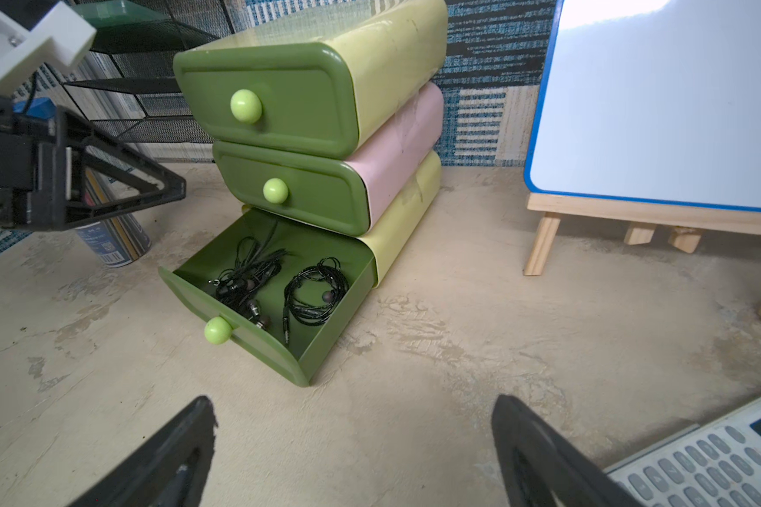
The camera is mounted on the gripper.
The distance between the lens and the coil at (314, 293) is 34.5 cm.
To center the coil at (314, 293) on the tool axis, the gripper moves 5.0 cm left and 11.0 cm down.
